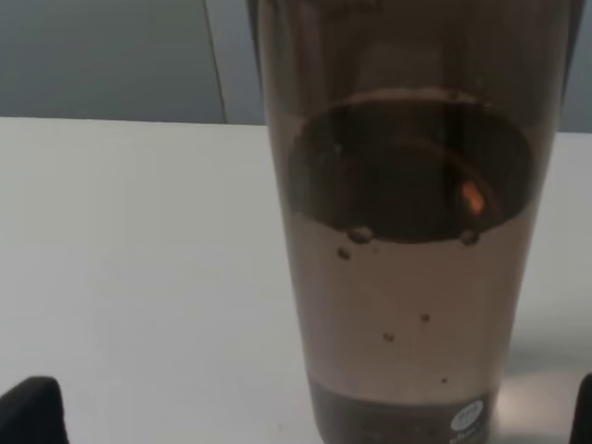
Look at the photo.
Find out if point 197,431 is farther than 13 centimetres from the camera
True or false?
true
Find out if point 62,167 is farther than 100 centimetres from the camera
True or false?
false
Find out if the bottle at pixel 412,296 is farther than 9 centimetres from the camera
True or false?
true
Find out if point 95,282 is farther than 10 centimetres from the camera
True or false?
true
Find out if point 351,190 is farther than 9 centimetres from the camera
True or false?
true
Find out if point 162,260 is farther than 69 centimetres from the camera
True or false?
false
